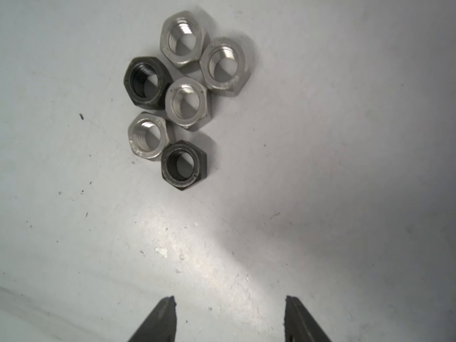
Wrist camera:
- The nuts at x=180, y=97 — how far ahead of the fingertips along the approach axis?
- 67 millimeters
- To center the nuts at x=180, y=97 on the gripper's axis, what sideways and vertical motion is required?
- 31 millimeters left, then 77 millimeters up
